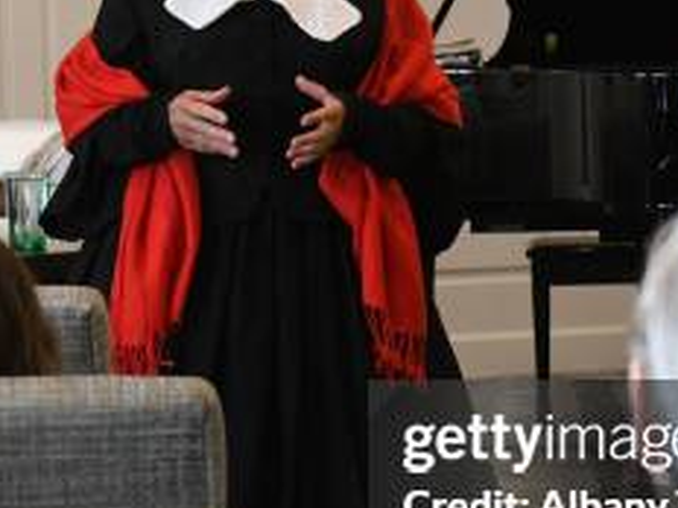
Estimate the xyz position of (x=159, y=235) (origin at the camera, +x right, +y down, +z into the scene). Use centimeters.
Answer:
(-24, -3, 669)

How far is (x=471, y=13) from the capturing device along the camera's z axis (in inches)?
529

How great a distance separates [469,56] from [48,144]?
1745 mm

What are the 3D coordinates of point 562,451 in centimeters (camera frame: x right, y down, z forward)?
(39, 34, 874)

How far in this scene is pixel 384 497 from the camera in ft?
22.2

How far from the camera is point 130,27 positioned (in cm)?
684

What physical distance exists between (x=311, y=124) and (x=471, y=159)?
3.71 metres

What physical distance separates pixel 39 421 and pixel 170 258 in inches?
105

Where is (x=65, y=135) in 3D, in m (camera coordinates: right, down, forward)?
(-0.38, -0.16, 6.93)

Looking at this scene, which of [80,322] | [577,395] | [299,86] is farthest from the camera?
[577,395]

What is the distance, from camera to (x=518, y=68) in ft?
33.7

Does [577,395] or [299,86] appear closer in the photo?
[299,86]

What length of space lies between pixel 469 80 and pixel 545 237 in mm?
2305

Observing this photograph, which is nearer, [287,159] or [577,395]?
[287,159]

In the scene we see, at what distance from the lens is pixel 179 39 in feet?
22.2

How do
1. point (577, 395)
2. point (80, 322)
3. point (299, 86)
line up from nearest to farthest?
point (80, 322), point (299, 86), point (577, 395)

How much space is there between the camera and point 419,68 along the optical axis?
6882mm

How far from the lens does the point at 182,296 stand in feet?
22.1

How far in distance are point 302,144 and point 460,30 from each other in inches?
270

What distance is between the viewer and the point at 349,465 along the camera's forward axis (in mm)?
6707

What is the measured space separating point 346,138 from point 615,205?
11.5 feet

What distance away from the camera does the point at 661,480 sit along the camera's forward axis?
3337mm
